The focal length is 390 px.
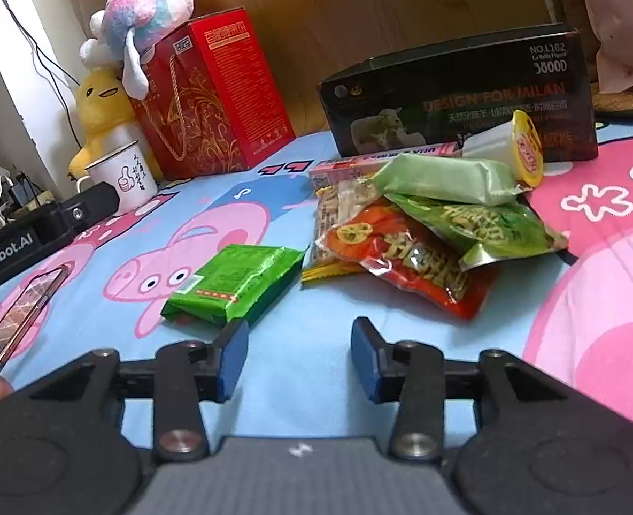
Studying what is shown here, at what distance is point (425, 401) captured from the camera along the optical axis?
2.79 inches

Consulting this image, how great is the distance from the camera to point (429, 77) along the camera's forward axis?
0.804ft

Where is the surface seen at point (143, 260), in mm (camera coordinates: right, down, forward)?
(-161, 4, 347)

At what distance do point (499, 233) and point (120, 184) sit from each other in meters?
0.504

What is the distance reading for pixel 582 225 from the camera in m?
0.172

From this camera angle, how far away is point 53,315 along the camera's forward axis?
1.047 feet

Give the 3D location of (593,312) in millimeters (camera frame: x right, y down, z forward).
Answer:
(111, 24, 130)

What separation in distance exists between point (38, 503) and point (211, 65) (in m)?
0.467

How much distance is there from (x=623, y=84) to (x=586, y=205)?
0.223m

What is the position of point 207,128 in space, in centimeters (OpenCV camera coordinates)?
(-14.0, -16.5, 47.9)

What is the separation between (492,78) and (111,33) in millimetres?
470

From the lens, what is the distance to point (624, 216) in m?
0.161

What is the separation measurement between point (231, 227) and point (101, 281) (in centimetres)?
14.2

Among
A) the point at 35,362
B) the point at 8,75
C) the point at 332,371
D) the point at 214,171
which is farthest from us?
the point at 8,75

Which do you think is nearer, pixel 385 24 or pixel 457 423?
pixel 457 423

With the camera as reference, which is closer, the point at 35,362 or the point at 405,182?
the point at 405,182

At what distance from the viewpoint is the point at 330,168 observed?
302mm

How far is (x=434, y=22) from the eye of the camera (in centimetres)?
39.2

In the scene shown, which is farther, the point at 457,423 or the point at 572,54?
the point at 572,54

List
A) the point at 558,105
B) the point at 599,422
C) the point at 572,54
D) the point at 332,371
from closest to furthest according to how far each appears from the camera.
the point at 599,422, the point at 332,371, the point at 572,54, the point at 558,105

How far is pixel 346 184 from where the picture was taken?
0.257m

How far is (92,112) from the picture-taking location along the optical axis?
1.706 ft

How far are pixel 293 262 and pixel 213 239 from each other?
0.392 ft
